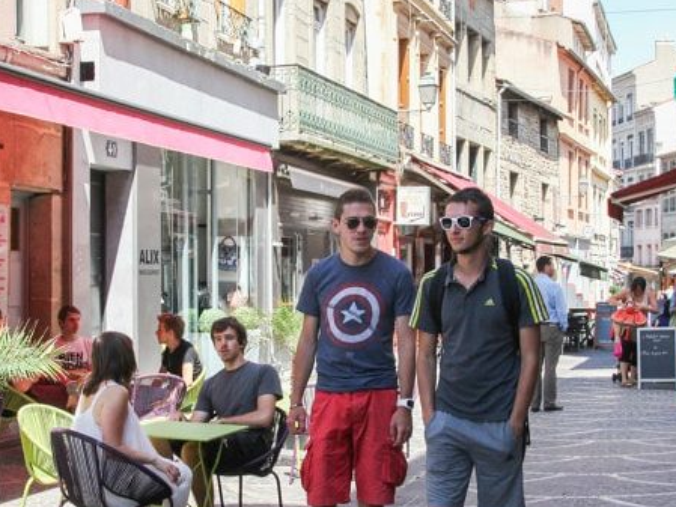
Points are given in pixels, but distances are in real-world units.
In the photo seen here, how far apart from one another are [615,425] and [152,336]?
5.38m

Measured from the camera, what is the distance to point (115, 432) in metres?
6.72

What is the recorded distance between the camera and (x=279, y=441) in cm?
810

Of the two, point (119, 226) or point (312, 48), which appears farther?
point (312, 48)

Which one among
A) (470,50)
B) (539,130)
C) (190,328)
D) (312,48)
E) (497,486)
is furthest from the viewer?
(539,130)

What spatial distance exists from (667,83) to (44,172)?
68.4 m

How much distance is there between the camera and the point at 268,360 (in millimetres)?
13368

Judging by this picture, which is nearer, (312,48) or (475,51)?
(312,48)

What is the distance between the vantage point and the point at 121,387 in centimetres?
681

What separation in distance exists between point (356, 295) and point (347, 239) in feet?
0.82

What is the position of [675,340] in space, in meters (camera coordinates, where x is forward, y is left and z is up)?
(19.92, -4.82, -1.25)

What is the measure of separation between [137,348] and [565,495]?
723 centimetres

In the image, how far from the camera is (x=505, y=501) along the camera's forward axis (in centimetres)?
547

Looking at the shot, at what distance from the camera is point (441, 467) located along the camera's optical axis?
5.50 metres

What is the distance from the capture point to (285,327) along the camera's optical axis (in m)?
12.9

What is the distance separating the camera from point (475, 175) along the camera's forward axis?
37183 mm

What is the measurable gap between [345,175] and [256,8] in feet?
21.0

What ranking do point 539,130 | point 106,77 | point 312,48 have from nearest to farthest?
point 106,77, point 312,48, point 539,130

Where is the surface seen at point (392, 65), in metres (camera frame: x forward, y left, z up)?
(27.41, -1.06, 3.70)

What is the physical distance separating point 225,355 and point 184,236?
10007 millimetres

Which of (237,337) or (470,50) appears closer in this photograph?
(237,337)

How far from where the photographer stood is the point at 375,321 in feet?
19.9

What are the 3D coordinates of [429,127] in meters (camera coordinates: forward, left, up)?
(31.71, -2.09, 2.87)
